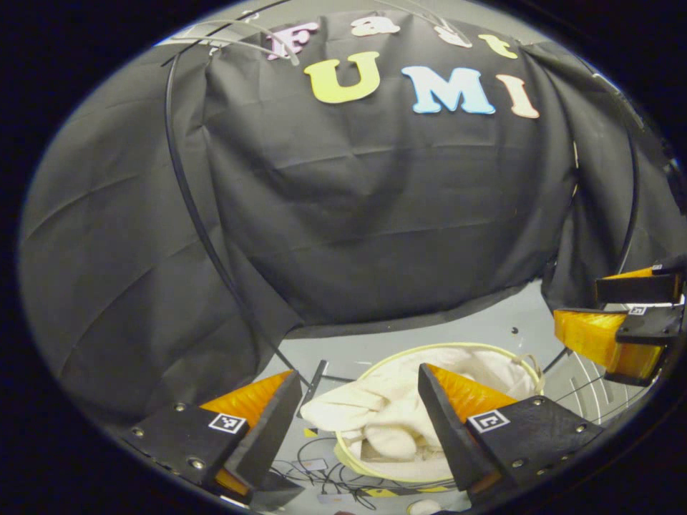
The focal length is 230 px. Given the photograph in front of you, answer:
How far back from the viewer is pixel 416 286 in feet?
3.230

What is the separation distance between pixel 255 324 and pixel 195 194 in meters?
0.597

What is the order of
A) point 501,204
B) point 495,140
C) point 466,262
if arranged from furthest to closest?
point 466,262
point 501,204
point 495,140

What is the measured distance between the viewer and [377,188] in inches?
30.76

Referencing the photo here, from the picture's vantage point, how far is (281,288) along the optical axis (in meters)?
1.045

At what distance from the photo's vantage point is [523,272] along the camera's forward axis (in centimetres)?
95.4

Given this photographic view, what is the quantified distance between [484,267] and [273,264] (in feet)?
3.166

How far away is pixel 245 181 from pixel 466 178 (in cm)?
84.7

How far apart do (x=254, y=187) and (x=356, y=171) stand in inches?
15.46

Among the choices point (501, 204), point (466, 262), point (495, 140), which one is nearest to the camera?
point (495, 140)

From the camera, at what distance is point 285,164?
29.87 inches

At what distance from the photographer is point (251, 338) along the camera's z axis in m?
0.961

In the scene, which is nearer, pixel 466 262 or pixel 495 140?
pixel 495 140

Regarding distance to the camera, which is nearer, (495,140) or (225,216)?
(495,140)

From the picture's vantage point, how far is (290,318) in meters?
1.172

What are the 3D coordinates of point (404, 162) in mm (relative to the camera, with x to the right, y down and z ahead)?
(213, -384, 729)

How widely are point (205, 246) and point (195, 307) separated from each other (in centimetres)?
45.7

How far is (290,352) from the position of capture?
107.8cm

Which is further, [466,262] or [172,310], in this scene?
[466,262]

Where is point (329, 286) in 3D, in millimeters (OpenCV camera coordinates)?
(-63, 147, 1016)

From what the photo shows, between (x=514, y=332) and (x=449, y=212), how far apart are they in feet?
2.437

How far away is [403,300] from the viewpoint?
103.6 cm

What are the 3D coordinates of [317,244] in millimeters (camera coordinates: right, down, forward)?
(-105, -57, 908)
